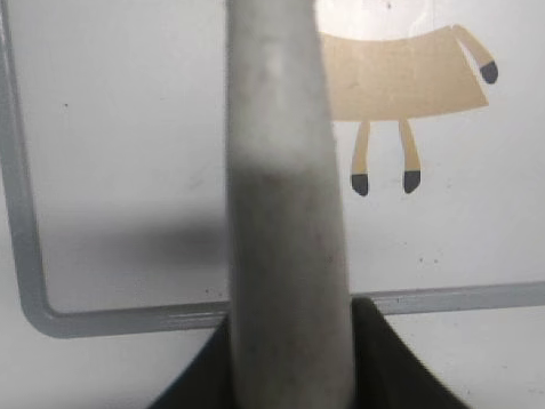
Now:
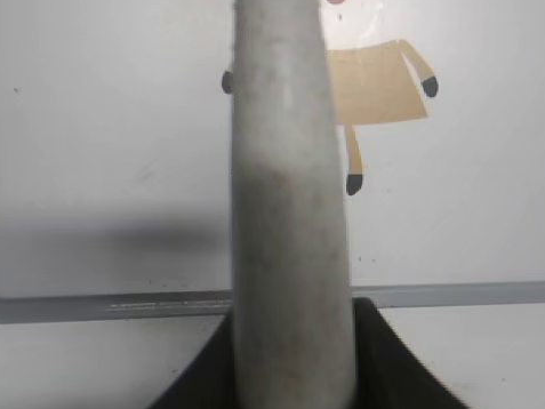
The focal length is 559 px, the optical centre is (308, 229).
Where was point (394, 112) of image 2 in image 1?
[451, 102]
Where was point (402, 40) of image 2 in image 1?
[457, 25]
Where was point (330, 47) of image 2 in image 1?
[380, 38]
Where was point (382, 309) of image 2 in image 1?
[444, 312]
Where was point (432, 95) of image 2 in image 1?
[491, 81]
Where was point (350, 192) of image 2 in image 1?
[406, 190]
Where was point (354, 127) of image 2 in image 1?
[409, 121]
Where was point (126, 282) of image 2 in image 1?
[181, 292]
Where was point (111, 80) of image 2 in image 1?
[158, 88]
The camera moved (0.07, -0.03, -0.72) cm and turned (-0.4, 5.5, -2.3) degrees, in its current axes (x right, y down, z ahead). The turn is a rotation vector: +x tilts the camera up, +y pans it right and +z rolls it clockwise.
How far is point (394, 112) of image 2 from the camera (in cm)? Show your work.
Same point in image 1: (451, 102)
Lens distortion: small
Without the rotation = (451, 102) rotated by (0.4, -5.5, 2.3) degrees = (400, 105)
Shift in y = 105 - 112 = -7 px, too small to triangulate
Estimated depth ~ 17.6 cm
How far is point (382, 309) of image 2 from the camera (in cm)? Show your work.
Same point in image 1: (444, 312)
Lens distortion: small
Without the rotation = (444, 312) rotated by (0.4, -5.5, 2.3) degrees = (385, 311)
Shift in x = 385 - 382 = 3 px, too small to triangulate
Estimated depth ~ 19.5 cm
